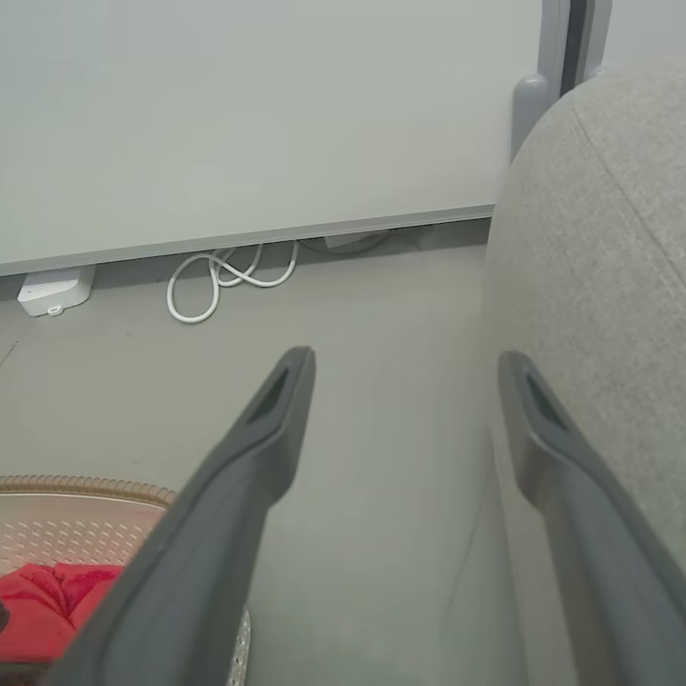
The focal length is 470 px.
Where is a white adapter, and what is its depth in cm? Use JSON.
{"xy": [53, 291], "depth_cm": 70.0}
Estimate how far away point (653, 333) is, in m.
0.14
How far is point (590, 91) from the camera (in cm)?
25.1
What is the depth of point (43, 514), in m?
0.34
